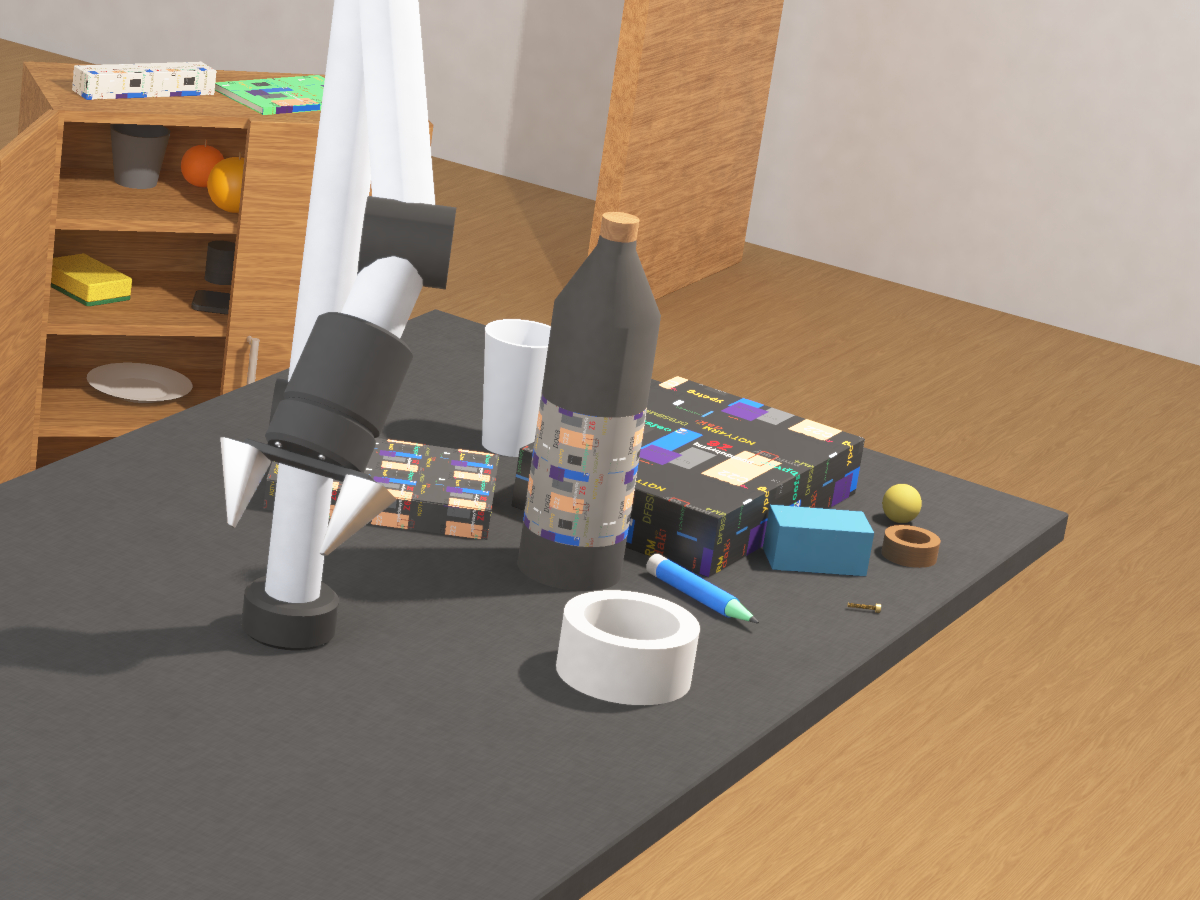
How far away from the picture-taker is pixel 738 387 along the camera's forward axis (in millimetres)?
5804

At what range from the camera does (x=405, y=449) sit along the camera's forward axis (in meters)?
2.834

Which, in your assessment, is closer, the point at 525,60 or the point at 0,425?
the point at 0,425

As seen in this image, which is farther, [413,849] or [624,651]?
[624,651]

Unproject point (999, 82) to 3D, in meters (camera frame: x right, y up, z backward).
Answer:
(0.784, 0.721, -6.317)

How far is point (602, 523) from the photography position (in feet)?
8.691

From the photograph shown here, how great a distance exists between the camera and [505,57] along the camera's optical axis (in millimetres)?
6771

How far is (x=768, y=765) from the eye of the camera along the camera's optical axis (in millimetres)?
4389

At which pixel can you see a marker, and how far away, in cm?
[697, 588], 267.2 cm

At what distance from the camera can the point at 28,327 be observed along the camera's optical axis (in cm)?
421.4

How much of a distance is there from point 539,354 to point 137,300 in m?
1.644

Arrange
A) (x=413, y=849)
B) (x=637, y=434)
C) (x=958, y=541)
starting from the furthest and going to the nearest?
(x=958, y=541)
(x=637, y=434)
(x=413, y=849)

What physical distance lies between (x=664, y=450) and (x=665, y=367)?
3014mm

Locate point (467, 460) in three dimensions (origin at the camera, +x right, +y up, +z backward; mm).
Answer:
(-116, -9, -2830)

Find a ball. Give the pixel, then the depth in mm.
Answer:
(901, 503), 2889 mm

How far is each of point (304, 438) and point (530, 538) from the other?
1.903ft

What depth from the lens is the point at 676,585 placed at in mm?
2690

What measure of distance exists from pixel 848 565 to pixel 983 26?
3684 mm

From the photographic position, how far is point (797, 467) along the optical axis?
2.847 metres
